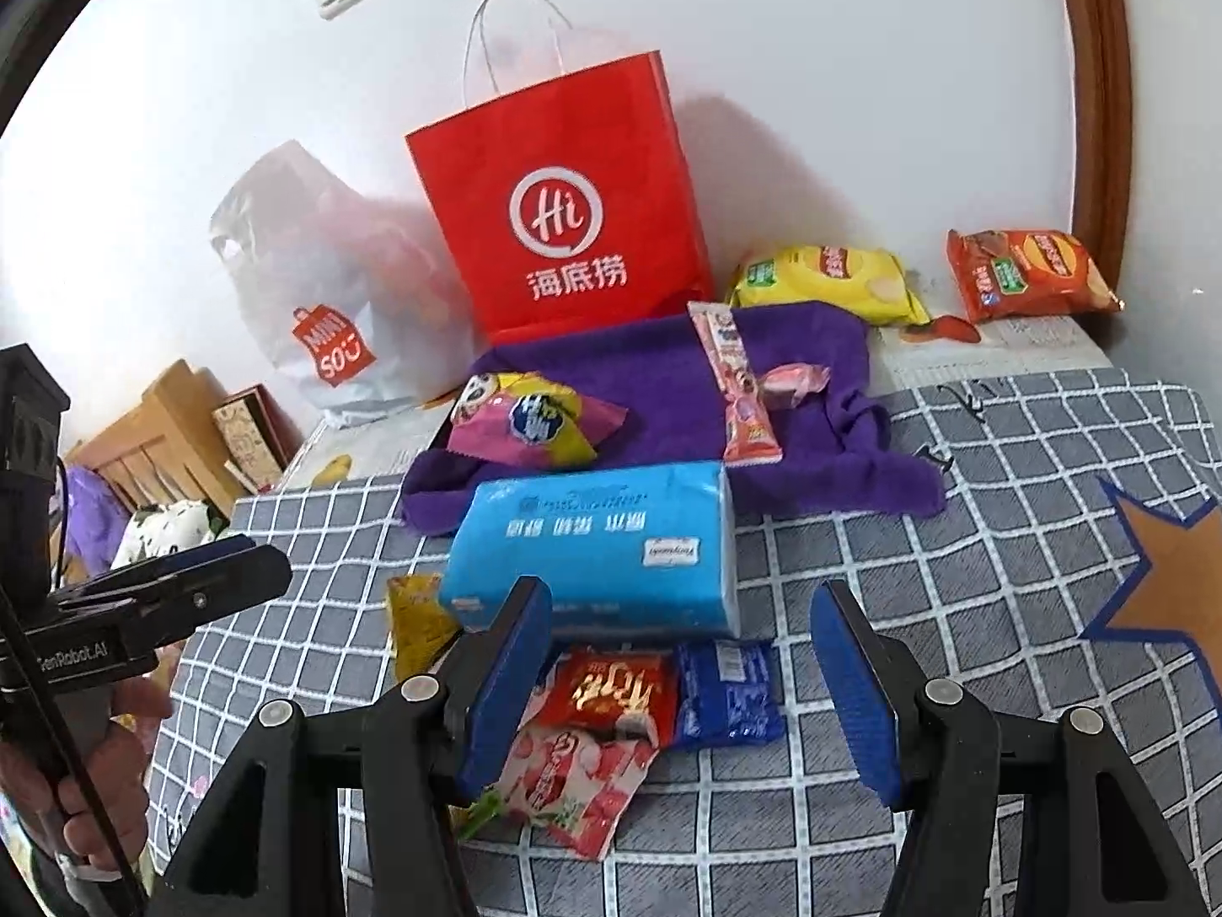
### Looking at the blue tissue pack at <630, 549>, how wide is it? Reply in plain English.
Probably around 9.2 cm.

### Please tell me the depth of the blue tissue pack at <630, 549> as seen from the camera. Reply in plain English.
Around 24.5 cm.

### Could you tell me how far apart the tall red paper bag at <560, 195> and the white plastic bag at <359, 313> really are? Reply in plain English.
About 22.6 cm, straight-line.

